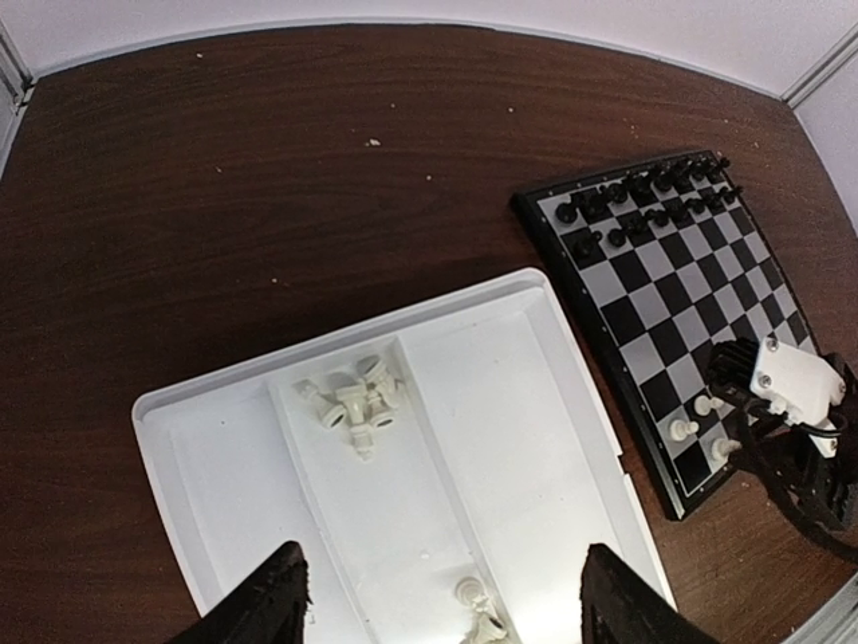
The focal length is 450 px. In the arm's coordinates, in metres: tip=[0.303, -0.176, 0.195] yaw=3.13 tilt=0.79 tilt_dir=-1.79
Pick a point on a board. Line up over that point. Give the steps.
Board: at (692, 281)
Going straight down, the gripper lands at: (386, 519)
Gap right in the image ≈ 0.253 m
Gap up in the image ≈ 0.184 m
Image right, in the arm's axes = (cos(yaw), sin(yaw)) = (cos(3.13), sin(3.13)) = (-1.000, 0.012)
Image up, in the arm's axes = (-sin(yaw), cos(yaw)) = (-0.012, -1.000)
Move = gap right * image right + gap up * image up = 0.253 * (-1.000, 0.012) + 0.184 * (-0.012, -1.000) = (-0.255, -0.181) m
Goal = tip + move = (0.303, -0.176) + (-0.255, -0.181) = (0.048, -0.357) m
Distance to move = sqrt((-0.255)^2 + (-0.181)^2) = 0.313 m
Lined up before the move (within 0.02 m)? 0.313 >= 0.02, so no
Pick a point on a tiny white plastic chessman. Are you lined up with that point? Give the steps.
Tiny white plastic chessman: at (331, 415)
Going straight down, the gripper lands at: (386, 519)
Gap right in the image ≈ -0.036 m
Gap up in the image ≈ 0.063 m
Image right, in the arm's axes = (cos(yaw), sin(yaw)) = (cos(3.13), sin(3.13)) = (-1.000, 0.012)
Image up, in the arm's axes = (-sin(yaw), cos(yaw)) = (-0.012, -1.000)
Move = gap right * image right + gap up * image up = -0.036 * (-1.000, 0.012) + 0.063 * (-0.012, -1.000) = (0.035, -0.063) m
Goal = tip + move = (0.303, -0.176) + (0.035, -0.063) = (0.338, -0.239) m
Distance to move = sqrt(0.035^2 + (-0.063)^2) = 0.072 m
Lined up (within 0.02 m)? 0.072 >= 0.02, so no
